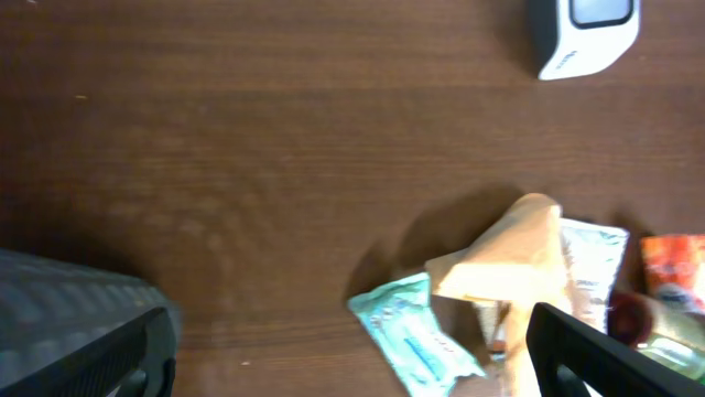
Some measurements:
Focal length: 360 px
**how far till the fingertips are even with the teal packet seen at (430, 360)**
15.6 cm along the approach axis.

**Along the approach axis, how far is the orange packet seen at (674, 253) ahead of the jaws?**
Close to 23.0 cm.

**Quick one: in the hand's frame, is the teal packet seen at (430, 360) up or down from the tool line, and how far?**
The up/down offset of the teal packet seen at (430, 360) from the tool axis, in the gripper frame, is 20.1 cm down.

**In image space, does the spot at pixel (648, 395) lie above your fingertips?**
No.

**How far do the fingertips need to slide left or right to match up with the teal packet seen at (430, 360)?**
My estimate is 7.0 cm right.

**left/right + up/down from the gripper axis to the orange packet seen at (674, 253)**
It's 32.8 cm right and 13.6 cm down in the gripper's frame.

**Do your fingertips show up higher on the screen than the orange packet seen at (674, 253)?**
No.

